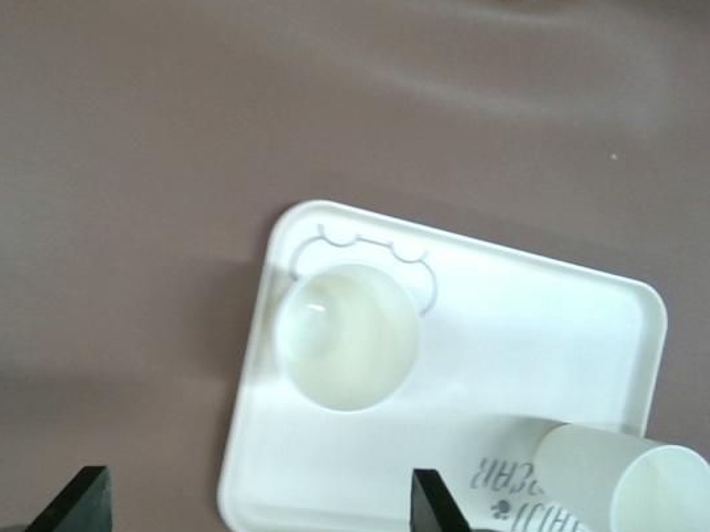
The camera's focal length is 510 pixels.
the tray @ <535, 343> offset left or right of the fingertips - Right 185 millimetres.
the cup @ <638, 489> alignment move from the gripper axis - Right 235 millimetres, down 73 millimetres.
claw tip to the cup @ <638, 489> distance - 294 millimetres.
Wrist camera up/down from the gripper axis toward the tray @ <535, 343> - Up.
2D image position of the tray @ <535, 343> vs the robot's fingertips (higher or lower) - Higher.
